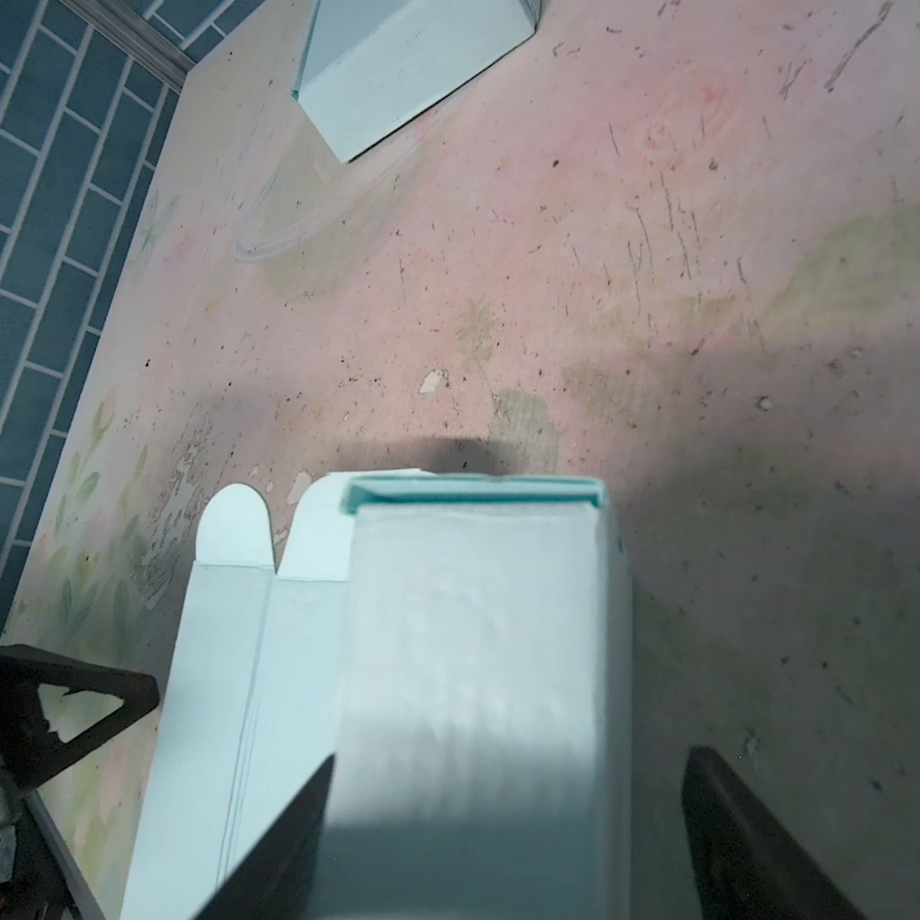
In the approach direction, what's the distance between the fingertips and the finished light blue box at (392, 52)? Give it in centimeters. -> Approximately 28.5 centimetres.
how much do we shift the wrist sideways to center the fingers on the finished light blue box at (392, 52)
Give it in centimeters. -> Best guess: 6.2 centimetres left.
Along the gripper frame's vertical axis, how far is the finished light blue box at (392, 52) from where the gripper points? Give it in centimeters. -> It's 15.5 centimetres up.
